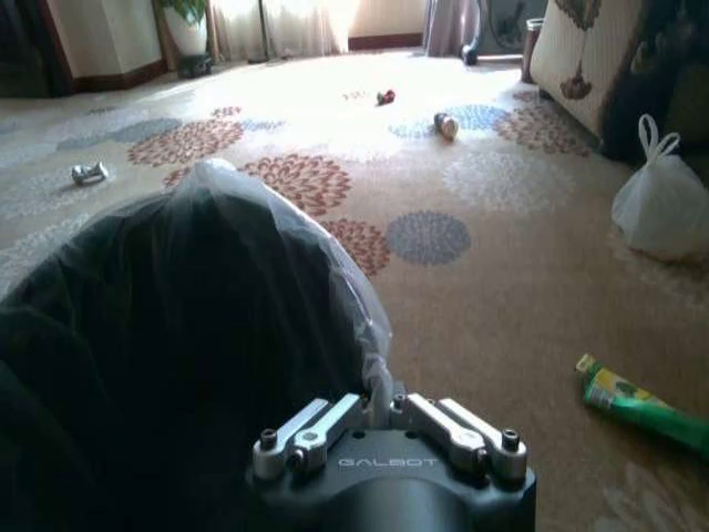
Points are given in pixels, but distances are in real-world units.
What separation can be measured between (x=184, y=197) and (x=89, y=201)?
1501 mm

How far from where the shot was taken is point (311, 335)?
8.55 inches

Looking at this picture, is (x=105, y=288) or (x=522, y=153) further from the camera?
(x=522, y=153)

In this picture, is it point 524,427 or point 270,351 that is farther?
point 524,427

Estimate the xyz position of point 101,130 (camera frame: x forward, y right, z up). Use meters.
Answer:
(2.098, -1.501, 0.640)

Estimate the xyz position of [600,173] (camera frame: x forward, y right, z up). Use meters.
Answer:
(1.256, 0.848, 0.269)

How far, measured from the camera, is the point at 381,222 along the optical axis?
1112 mm

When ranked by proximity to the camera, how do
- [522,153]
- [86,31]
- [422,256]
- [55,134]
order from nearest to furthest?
[422,256]
[522,153]
[55,134]
[86,31]

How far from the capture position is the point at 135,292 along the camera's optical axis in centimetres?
21.9

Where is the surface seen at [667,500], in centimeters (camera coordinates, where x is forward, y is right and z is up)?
(50.5, 43.1, -23.4)

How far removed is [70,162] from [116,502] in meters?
2.018

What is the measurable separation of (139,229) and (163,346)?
55 mm

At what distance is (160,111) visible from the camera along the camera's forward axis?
2.327 m

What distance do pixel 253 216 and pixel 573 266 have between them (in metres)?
0.901

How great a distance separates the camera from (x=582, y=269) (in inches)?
34.70

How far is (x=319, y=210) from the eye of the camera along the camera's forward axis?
119.2cm

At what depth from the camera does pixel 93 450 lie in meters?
0.207

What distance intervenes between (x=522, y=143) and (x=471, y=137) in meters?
0.208

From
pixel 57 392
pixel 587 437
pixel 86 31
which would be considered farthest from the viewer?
pixel 86 31

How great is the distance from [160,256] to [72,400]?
0.075 m

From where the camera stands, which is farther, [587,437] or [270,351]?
[587,437]

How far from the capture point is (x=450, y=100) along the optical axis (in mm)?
2032

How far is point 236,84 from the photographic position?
2747 mm
